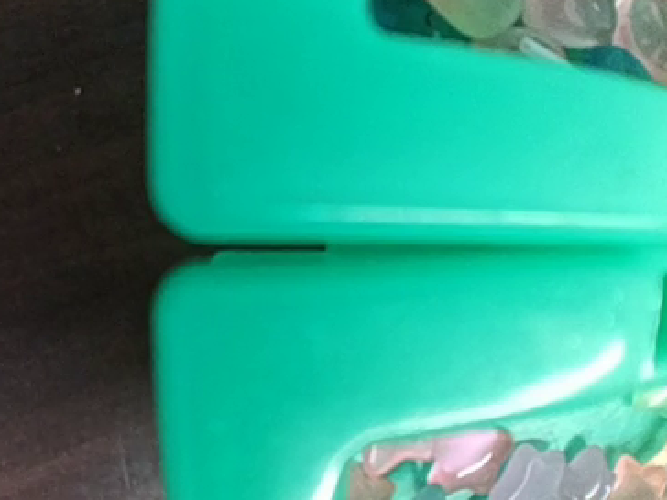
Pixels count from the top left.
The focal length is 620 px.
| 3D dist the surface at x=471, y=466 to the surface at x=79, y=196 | 4.2 inches. |
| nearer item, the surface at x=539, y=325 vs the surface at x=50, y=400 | The surface at x=539, y=325. |
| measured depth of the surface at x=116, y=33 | 5.3 inches. |
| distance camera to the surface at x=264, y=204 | 1.8 inches. |
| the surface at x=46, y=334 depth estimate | 5.5 inches. |
